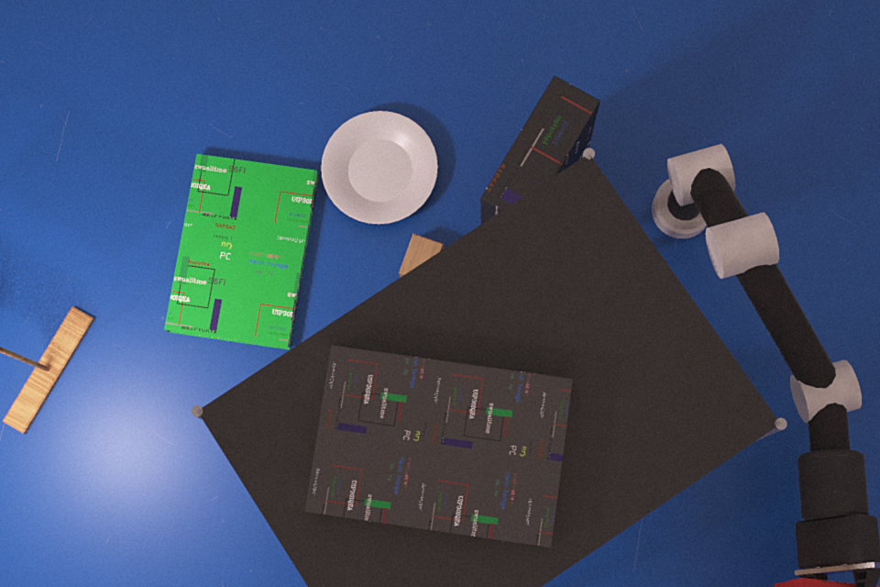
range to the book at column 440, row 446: 1.2m.
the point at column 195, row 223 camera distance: 1.8m.
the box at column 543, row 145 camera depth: 1.6m.
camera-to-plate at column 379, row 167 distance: 1.8m.
